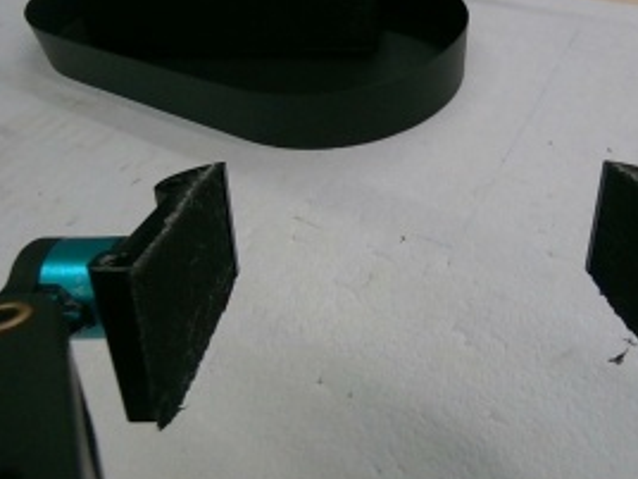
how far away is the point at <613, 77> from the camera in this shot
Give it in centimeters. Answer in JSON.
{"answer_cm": 26.0}
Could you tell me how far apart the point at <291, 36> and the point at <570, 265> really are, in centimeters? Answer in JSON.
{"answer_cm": 21.1}
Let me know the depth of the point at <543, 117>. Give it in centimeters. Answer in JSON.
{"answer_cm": 24.3}
